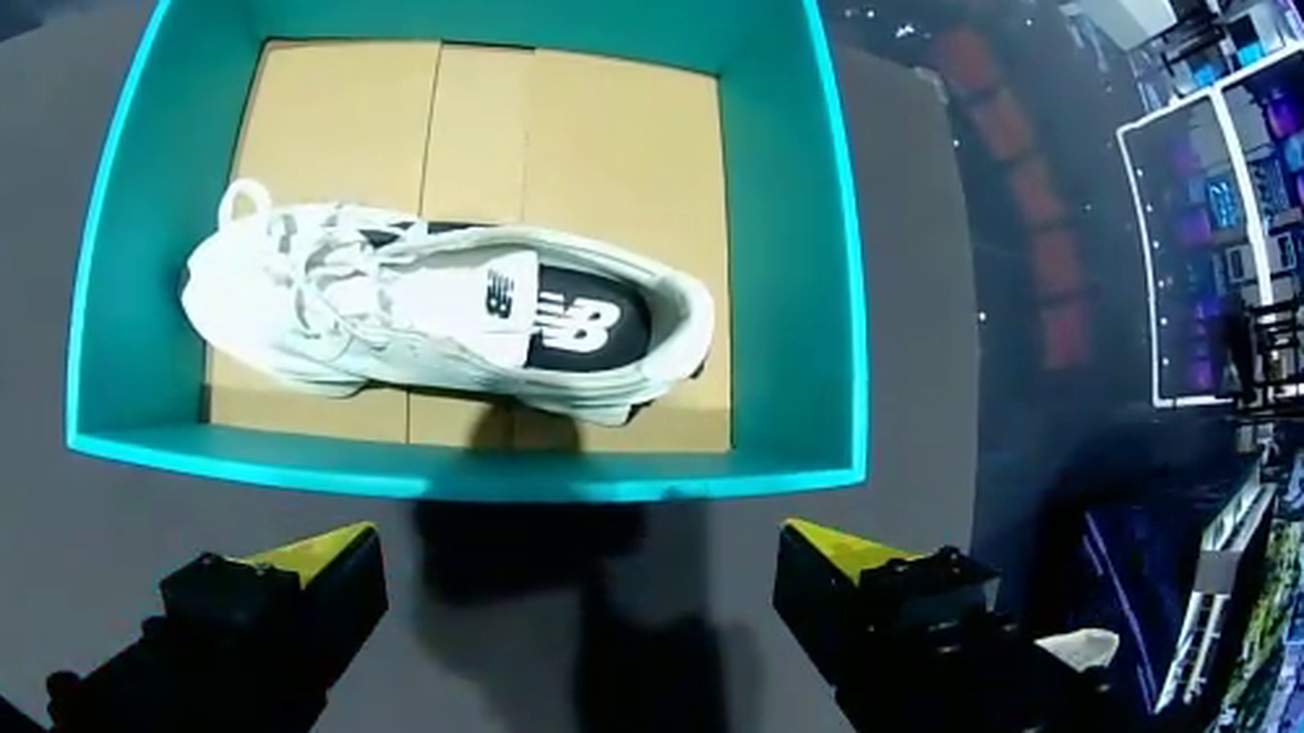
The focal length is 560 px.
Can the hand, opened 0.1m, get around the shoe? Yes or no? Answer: Yes.
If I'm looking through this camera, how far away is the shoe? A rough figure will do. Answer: 0.24m.
